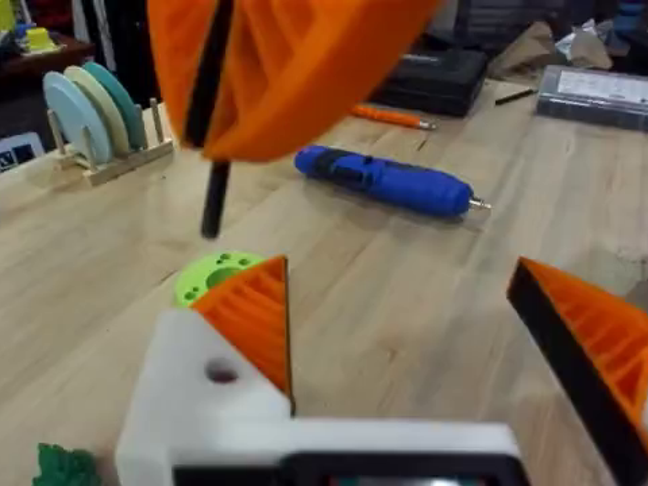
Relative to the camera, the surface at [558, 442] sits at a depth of 13.0 in.
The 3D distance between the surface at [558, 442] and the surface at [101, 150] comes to 20.9 in.
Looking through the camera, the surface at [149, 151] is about 24.3 in away.
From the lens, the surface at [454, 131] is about 28.8 in away.
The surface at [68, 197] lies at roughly 21.6 in from the camera.
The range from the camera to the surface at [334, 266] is 18.3 in.
